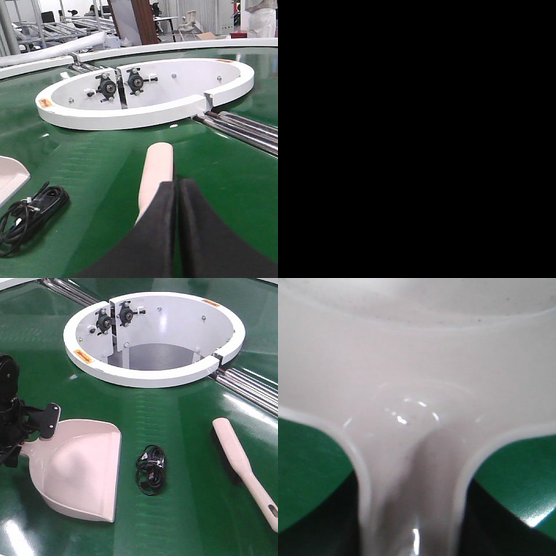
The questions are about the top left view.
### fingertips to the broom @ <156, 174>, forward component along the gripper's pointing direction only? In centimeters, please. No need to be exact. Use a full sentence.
The remaining forward travel before the fingers are even with the broom @ <156, 174> is 21 centimeters.

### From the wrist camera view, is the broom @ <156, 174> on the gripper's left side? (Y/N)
Y

